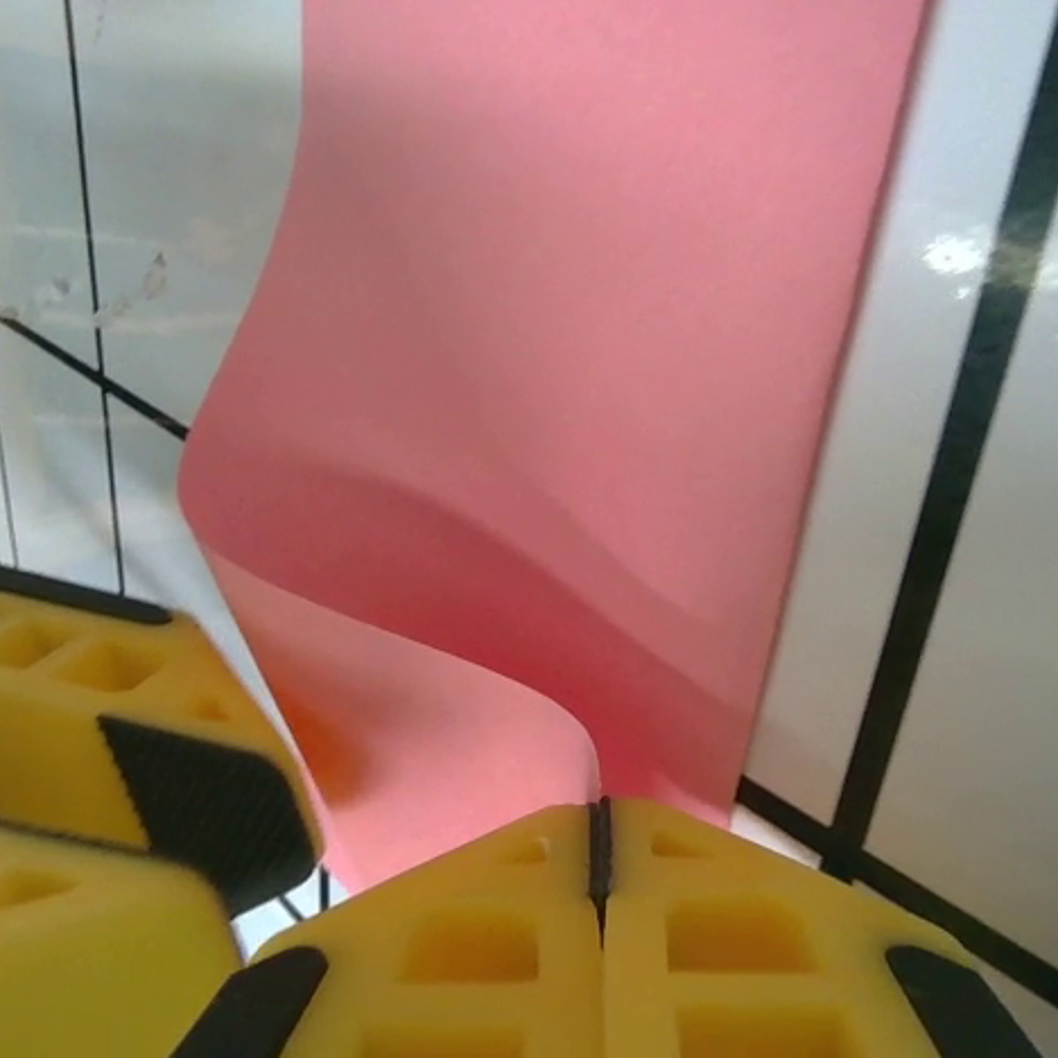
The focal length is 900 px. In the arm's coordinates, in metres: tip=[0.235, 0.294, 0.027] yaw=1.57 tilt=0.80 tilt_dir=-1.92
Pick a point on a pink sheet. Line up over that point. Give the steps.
Pink sheet: pixel (500, 453)
Where the gripper would land: (697, 796)
Error right in the picture ≈ -0.029 m
Error up in the picture ≈ 0.038 m
Picture right, in the arm's axes = (cos(yaw), sin(yaw)) = (cos(1.57), sin(1.57)) = (0.001, 1.000)
Picture up, in the arm's axes = (-sin(yaw), cos(yaw)) = (-1.000, 0.001)
Move = error right · picture right + error up · picture up = -0.029 · (0.001, 1.000) + 0.038 · (-1.000, 0.001) = (-0.038, -0.029) m
Goal = tip + move = (0.235, 0.294) + (-0.038, -0.029) = (0.197, 0.265) m
Length of the move = √((-0.038)² + (-0.029)²) = 0.048 m
Already lined up (within 0.02 m)? 0.048 ≥ 0.02, so no
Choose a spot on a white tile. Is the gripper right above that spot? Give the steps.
White tile: pixel (982, 62)
Where the gripper would land: (697, 796)
Error right in the picture ≈ 0.028 m
Error up in the picture ≈ 0.073 m
Picture right, in the arm's axes = (cos(yaw), sin(yaw)) = (cos(1.57), sin(1.57)) = (0.001, 1.000)
Picture up, in the arm's axes = (-sin(yaw), cos(yaw)) = (-1.000, 0.001)
Move = error right · picture right + error up · picture up = 0.028 · (0.001, 1.000) + 0.073 · (-1.000, 0.001) = (-0.073, 0.028) m
Goal = tip + move = (0.235, 0.294) + (-0.073, 0.028) = (0.162, 0.322) m
Length of the move = √((-0.073)² + 0.028²) = 0.078 m
Lined up (within 0.02 m)? 0.078 ≥ 0.02, so no
